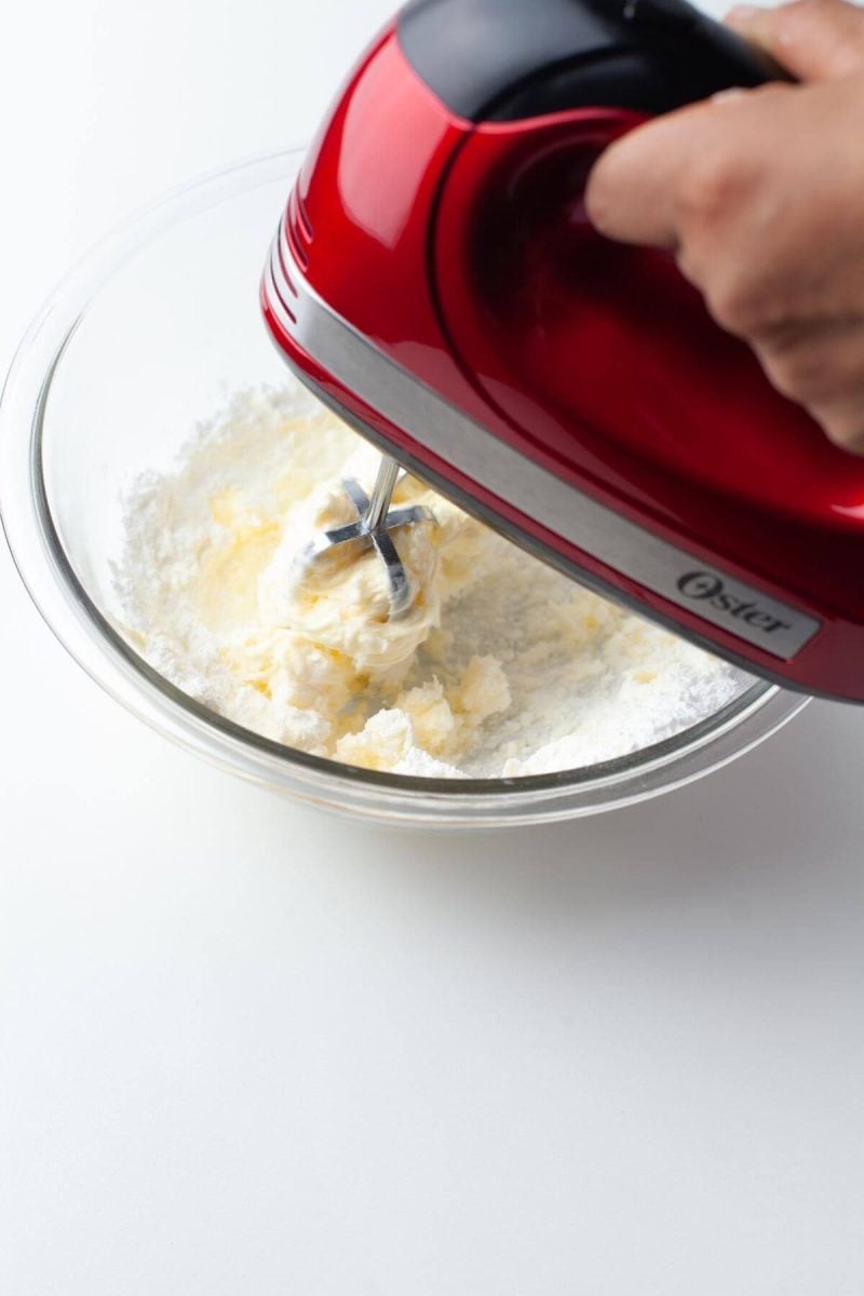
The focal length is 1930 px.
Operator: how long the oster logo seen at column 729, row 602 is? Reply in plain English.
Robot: The estimate for the length of the oster logo seen at column 729, row 602 is 31 mm.
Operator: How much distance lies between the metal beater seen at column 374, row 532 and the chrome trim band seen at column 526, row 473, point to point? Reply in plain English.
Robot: The metal beater seen at column 374, row 532 and the chrome trim band seen at column 526, row 473 sit about 104 mm from each other.
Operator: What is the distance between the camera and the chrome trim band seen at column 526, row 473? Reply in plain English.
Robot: The chrome trim band seen at column 526, row 473 is at a depth of 477 mm.
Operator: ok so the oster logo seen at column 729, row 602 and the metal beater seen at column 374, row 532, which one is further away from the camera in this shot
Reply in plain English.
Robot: Looking at the oster logo seen at column 729, row 602 and the metal beater seen at column 374, row 532, the one further back is the metal beater.
